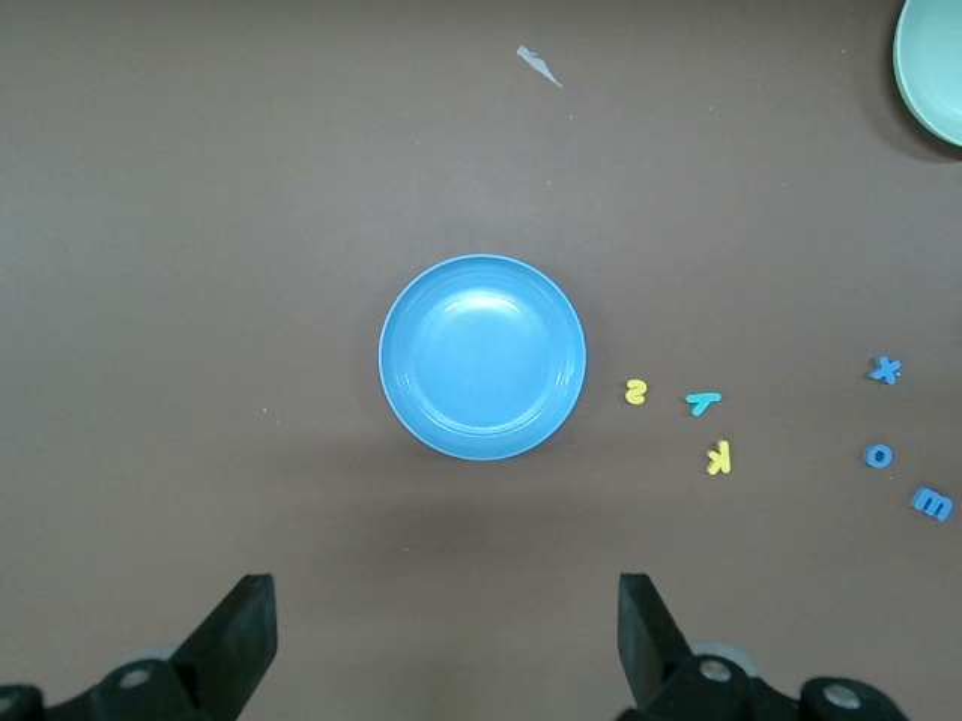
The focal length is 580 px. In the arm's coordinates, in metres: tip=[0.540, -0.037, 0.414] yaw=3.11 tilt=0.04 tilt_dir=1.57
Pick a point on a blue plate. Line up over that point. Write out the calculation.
Blue plate: pixel (483, 338)
Going straight down, the gripper lands at: (475, 377)
Error right in the picture ~ 0.009 m
Error up in the picture ~ 0.037 m
Picture right, in the arm's axes = (cos(yaw), sin(yaw)) = (cos(3.11), sin(3.11)) = (-1.000, 0.032)
Picture up, in the arm's axes = (-sin(yaw), cos(yaw)) = (-0.032, -1.000)
Move = error right * picture right + error up * picture up = 0.009 * (-1.000, 0.032) + 0.037 * (-0.032, -1.000) = (-0.010, -0.037) m
Goal = tip + move = (0.540, -0.037) + (-0.010, -0.037) = (0.530, -0.074) m
Distance to move = sqrt((-0.010)**2 + (-0.037)**2) = 0.038 m
Lined up before the move (within 0.02 m)? 0.038 >= 0.02, so no
